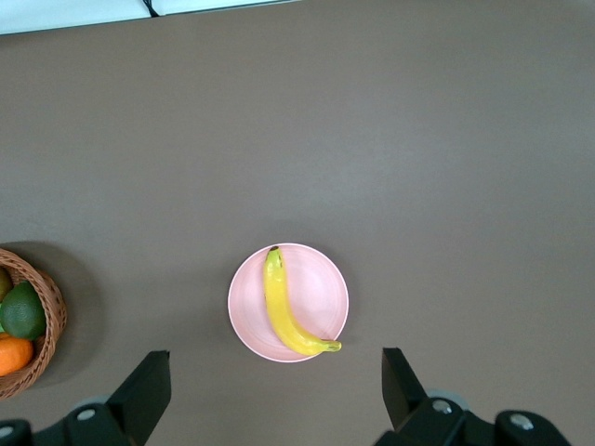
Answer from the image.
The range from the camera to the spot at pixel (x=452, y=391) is 61.3 centimetres.
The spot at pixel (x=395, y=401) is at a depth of 12.6 centimetres.
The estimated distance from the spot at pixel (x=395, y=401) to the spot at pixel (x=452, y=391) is 58.3 centimetres.
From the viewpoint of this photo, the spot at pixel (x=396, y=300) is 61.0 centimetres away.
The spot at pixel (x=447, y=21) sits 59.9 centimetres from the camera.
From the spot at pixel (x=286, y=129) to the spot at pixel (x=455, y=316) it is 42.7 centimetres.
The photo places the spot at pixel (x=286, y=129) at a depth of 60.3 centimetres.
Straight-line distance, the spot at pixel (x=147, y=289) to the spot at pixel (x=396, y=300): 42.4 centimetres.
